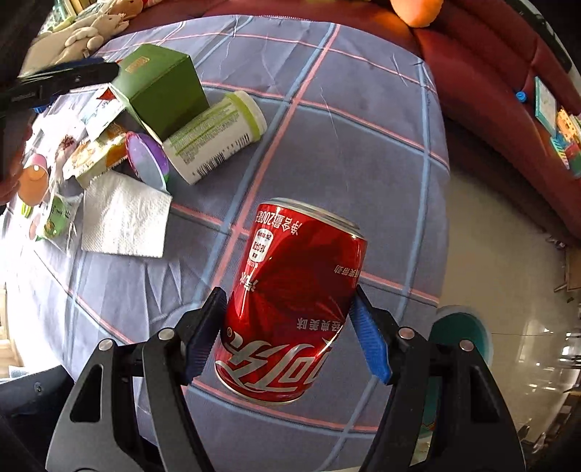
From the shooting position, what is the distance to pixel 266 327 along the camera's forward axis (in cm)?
8.1

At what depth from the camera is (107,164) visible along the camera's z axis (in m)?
0.174

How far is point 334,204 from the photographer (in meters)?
0.195

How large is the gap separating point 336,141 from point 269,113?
0.079 metres

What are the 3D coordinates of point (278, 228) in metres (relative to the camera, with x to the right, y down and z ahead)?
(-0.003, -0.003, 0.088)

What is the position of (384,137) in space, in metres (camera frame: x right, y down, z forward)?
(0.107, -0.108, 0.213)

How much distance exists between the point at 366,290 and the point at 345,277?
0.102m

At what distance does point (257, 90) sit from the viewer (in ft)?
0.737

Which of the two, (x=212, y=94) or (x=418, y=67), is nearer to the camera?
(x=212, y=94)

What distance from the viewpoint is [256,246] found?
9.0 cm

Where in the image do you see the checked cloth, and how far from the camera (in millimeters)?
(363, 145), 210 millimeters

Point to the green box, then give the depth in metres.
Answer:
[163, 91], 0.129 metres

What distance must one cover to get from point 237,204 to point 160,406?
0.564 ft

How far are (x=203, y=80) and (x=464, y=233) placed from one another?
994mm

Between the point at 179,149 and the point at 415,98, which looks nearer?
the point at 179,149

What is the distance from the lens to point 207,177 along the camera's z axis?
0.652 ft

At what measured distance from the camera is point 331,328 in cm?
9.1

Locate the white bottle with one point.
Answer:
(218, 142)

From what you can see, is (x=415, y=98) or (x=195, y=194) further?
(x=415, y=98)

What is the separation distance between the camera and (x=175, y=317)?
170 mm

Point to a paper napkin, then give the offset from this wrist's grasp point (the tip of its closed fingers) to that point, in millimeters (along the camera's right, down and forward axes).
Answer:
(124, 222), offset (-169, -50, 54)

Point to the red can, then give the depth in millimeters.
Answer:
(291, 309), 85 millimeters
